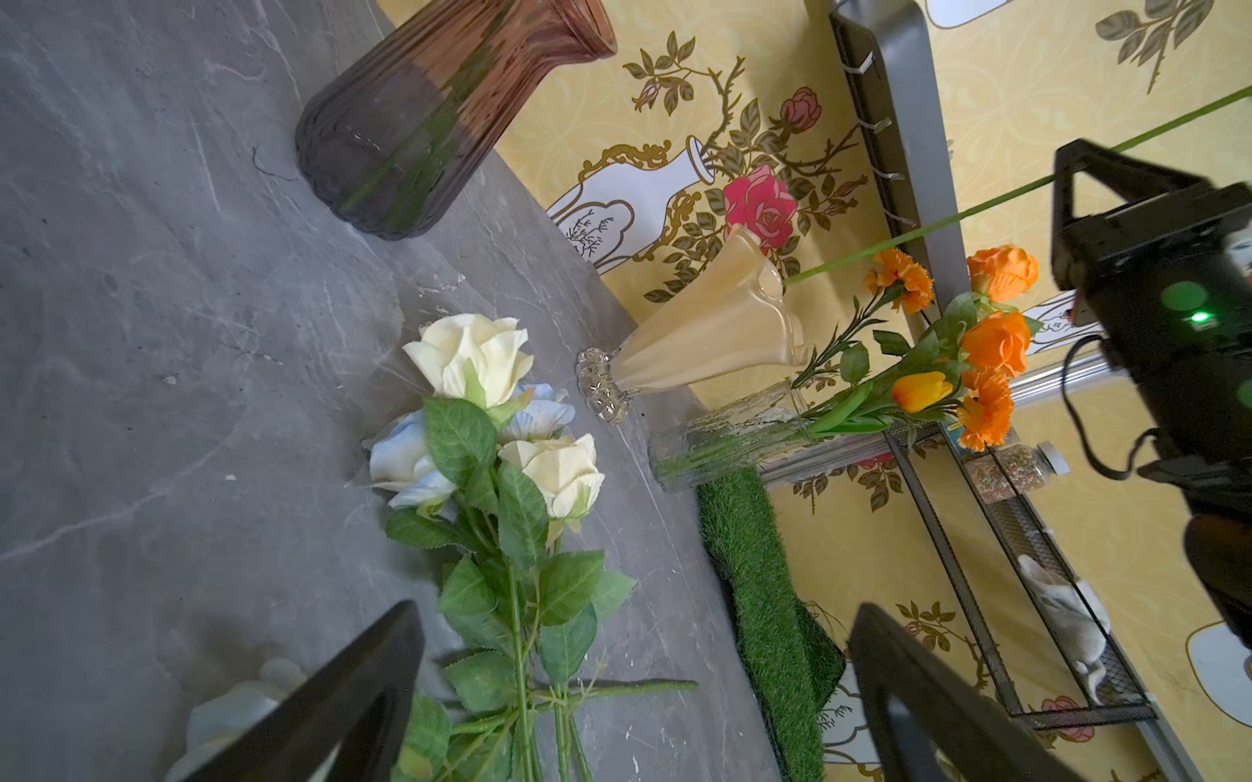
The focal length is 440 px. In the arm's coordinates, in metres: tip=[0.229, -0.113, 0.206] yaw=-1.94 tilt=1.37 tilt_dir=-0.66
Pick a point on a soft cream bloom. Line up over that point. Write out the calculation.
Soft cream bloom: at (558, 463)
Spot straight below the gripper: (235, 715)
Gap right in the image ≈ 0.091 m
Gap up in the image ≈ 0.133 m
Image right, in the arm's axes = (cos(yaw), sin(yaw)) = (cos(-1.94), sin(-1.94)) = (-0.361, -0.933)
Image up, in the arm's axes = (-sin(yaw), cos(yaw)) = (0.933, -0.361)
Move = gap right * image right + gap up * image up = 0.091 * (-0.361, -0.933) + 0.133 * (0.933, -0.361) = (0.091, -0.133) m
New position = tip + move = (0.229, -0.113) + (0.091, -0.133) = (0.320, -0.246) m
Distance to move = sqrt(0.091^2 + (-0.133)^2) = 0.161 m
Lined up already (within 0.02 m)? 0.161 >= 0.02, so no
